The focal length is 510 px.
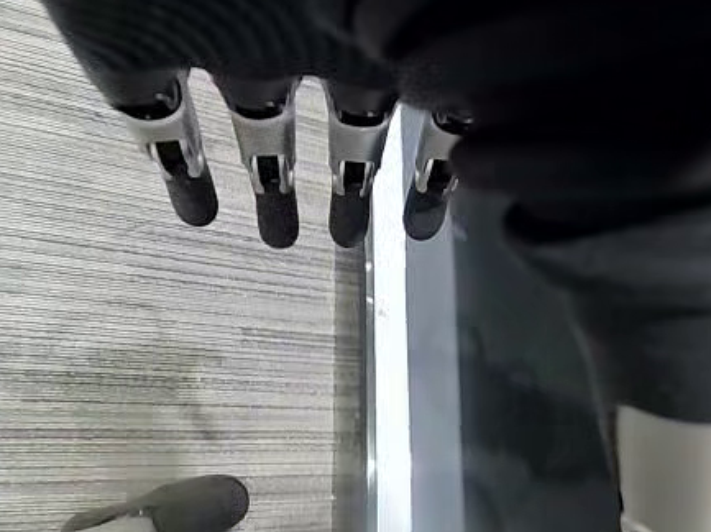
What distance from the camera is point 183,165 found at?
0.148 m

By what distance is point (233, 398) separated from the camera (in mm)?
541

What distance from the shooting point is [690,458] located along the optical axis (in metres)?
0.066

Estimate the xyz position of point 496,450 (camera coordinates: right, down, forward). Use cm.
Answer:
(13.9, 18.2, 49.0)

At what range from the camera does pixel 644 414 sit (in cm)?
6.7

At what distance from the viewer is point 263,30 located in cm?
7.4

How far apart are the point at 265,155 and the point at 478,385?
40.8 cm

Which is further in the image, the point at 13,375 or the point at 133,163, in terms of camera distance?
the point at 133,163

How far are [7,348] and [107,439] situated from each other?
12.6 cm

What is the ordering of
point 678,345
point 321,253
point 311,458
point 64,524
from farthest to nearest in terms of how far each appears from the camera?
point 321,253, point 311,458, point 64,524, point 678,345

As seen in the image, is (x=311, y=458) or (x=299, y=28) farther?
(x=311, y=458)

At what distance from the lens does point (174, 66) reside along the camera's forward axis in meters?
0.084

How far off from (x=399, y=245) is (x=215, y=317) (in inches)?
8.49

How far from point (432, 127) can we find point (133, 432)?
1.560ft

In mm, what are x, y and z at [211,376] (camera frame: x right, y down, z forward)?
(-155, 119, 539)

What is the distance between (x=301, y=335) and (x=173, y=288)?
0.492ft

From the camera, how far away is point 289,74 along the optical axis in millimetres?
85

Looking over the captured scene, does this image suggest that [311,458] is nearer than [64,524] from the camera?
No

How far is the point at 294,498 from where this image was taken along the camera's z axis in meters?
0.534

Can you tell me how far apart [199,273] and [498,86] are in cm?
54.1

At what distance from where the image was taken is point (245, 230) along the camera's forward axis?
23.64 inches

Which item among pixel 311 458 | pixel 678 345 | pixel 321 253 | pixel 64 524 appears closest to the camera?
pixel 678 345

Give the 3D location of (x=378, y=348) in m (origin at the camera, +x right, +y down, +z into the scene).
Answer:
(0.022, 0.079, 0.479)
